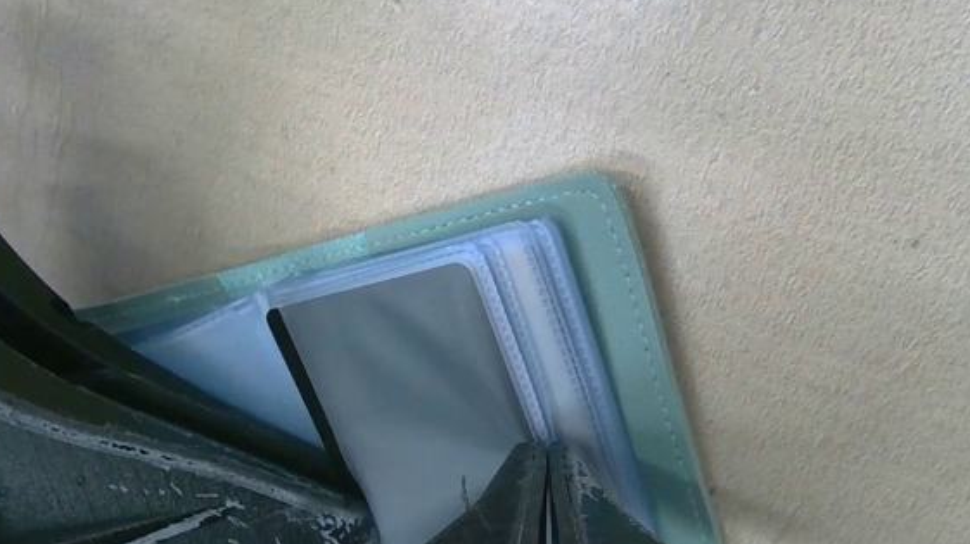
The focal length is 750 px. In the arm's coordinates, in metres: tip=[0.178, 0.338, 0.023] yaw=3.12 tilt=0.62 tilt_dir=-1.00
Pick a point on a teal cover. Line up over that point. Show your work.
Teal cover: at (652, 375)
Spot straight below the gripper: (577, 434)
Error right in the image ≈ 0.017 m
Error up in the image ≈ 0.017 m
Image right, in the arm's axes = (cos(yaw), sin(yaw)) = (cos(3.12), sin(3.12)) = (-1.000, 0.022)
Image up, in the arm's axes = (-sin(yaw), cos(yaw)) = (-0.022, -1.000)
Move = error right · image right + error up · image up = 0.017 · (-1.000, 0.022) + 0.017 · (-0.022, -1.000) = (-0.017, -0.017) m
Goal = tip + move = (0.178, 0.338) + (-0.017, -0.017) = (0.161, 0.321) m
Distance to move = √((-0.017)² + (-0.017)²) = 0.024 m
Lined up before moving (within 0.02 m)? 0.024 ≥ 0.02, so no
